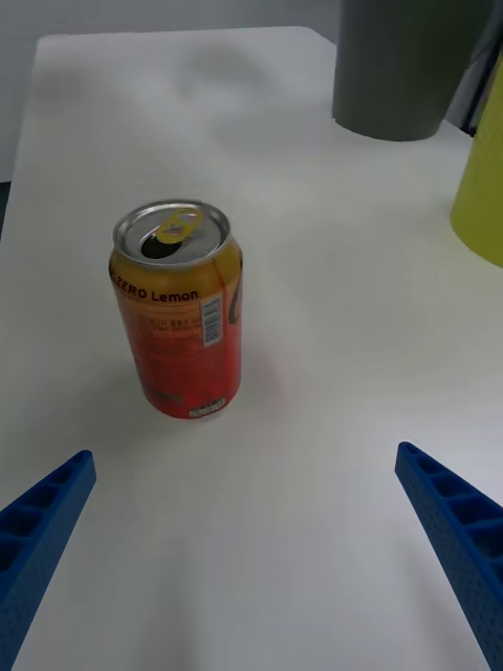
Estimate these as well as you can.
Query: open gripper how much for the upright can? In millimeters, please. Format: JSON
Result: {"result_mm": 61}
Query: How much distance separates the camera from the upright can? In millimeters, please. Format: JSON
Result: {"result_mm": 188}
